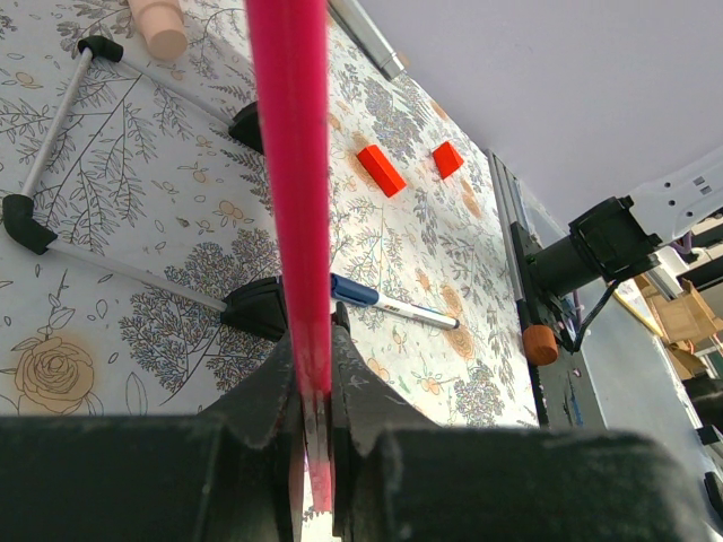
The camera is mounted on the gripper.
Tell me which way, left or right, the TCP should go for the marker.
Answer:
right
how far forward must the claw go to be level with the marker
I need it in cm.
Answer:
11.0
